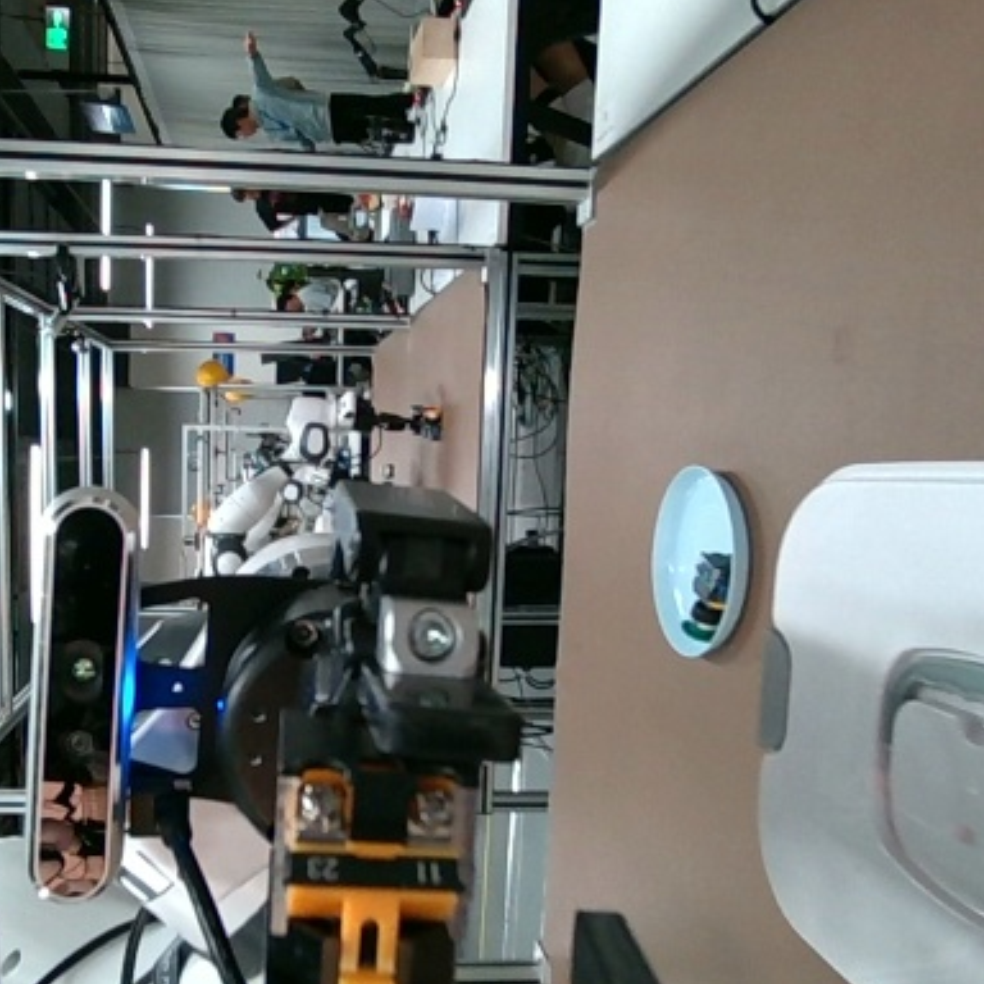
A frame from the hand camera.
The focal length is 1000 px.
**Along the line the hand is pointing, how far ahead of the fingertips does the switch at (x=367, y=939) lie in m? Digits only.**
0.039

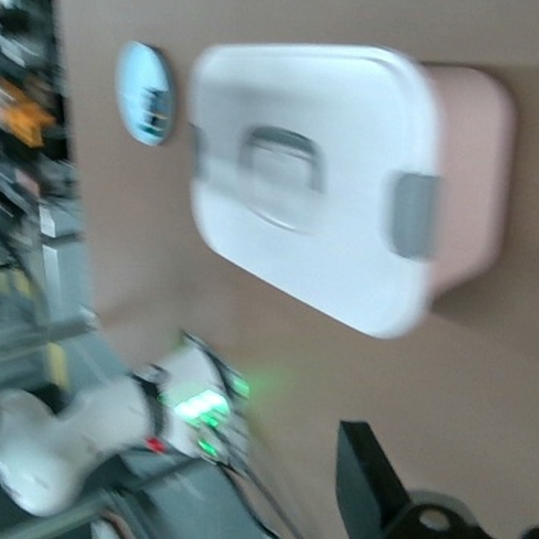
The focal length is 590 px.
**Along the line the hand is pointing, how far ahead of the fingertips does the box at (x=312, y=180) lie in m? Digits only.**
0.370

